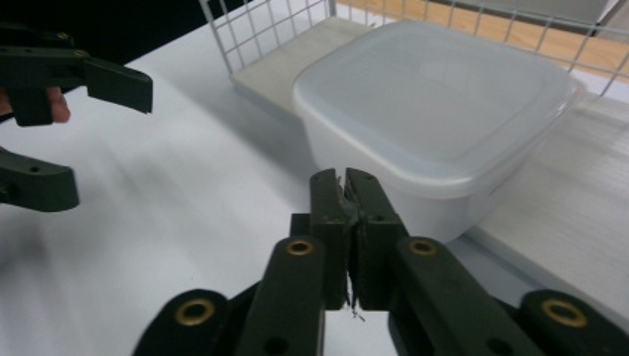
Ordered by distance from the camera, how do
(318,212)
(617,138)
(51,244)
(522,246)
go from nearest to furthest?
(318,212)
(522,246)
(617,138)
(51,244)

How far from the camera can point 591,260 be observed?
16.2 cm

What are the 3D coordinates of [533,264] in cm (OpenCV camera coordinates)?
(11.5, 4.6, 16.7)

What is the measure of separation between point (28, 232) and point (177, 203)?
0.124m

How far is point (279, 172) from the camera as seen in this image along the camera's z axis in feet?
0.845

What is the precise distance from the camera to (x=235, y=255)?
0.709ft

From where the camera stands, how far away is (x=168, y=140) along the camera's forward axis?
0.307m

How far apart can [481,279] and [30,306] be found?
28.8 centimetres

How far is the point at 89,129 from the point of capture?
336 millimetres

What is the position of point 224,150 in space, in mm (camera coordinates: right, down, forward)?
(-78, -24, 284)

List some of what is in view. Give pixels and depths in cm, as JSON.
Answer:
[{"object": "container", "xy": [436, 104], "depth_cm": 16.4}]

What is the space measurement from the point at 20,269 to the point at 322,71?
260mm

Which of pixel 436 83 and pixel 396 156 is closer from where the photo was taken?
pixel 396 156

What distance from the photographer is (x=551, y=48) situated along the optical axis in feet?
1.095

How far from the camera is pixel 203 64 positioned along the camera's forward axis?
388 mm

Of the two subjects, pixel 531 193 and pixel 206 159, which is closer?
pixel 531 193

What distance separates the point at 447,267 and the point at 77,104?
44.3 cm

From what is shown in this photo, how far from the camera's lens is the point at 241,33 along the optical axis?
0.423 meters
